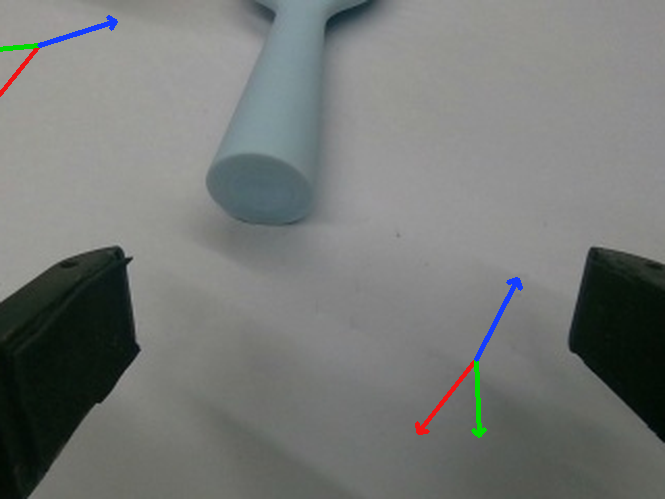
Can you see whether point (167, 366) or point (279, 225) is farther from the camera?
point (279, 225)

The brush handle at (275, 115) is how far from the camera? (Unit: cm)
12.8

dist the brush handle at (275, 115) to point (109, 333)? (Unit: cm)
7.7

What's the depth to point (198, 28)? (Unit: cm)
20.2

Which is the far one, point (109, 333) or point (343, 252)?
point (343, 252)

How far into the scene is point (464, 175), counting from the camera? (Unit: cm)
15.1

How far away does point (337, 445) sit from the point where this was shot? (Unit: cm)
10.6

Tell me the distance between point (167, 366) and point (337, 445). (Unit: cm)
4.8

